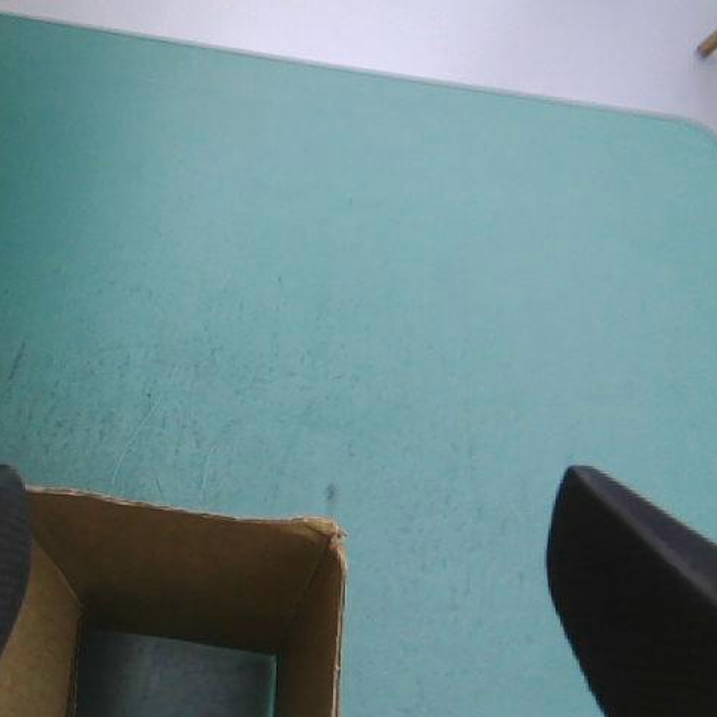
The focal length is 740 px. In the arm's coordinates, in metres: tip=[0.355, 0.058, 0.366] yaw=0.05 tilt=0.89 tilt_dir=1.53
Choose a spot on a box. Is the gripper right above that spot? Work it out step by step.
Box: pixel (245, 583)
Going straight down, the gripper lands at: (209, 674)
Gap right in the picture ≈ 0.008 m
Gap up in the picture ≈ 0.024 m
Picture right, in the arm's axes = (cos(yaw), sin(yaw)) = (cos(0.05), sin(0.05)) = (0.999, 0.050)
Picture up, in the arm's axes = (-sin(yaw), cos(yaw)) = (-0.050, 0.999)
Move = gap right · picture right + gap up · picture up = 0.008 · (0.999, 0.050) + 0.024 · (-0.050, 0.999) = (0.007, 0.024) m
New position = tip + move = (0.355, 0.058) + (0.007, 0.024) = (0.362, 0.082) m
Distance to move = √(0.007² + 0.024²) = 0.025 m
Lined up (within 0.02 m)? 0.025 ≥ 0.02, so no
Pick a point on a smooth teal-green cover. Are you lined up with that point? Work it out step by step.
Smooth teal-green cover: pixel (147, 269)
Going straight down, the gripper lands at: (209, 674)
Gap right in the picture ≈ -0.056 m
Gap up in the picture ≈ 0.233 m
Picture right, in the arm's axes = (cos(yaw), sin(yaw)) = (cos(0.05), sin(0.05)) = (0.999, 0.050)
Picture up, in the arm's axes = (-sin(yaw), cos(yaw)) = (-0.050, 0.999)
Move = gap right · picture right + gap up · picture up = -0.056 · (0.999, 0.050) + 0.233 · (-0.050, 0.999) = (-0.068, 0.230) m
New position = tip + move = (0.355, 0.058) + (-0.068, 0.230) = (0.287, 0.288) m
Distance to move = √((-0.068)² + 0.230²) = 0.240 m
Lined up (within 0.02 m)? 0.240 ≥ 0.02, so no
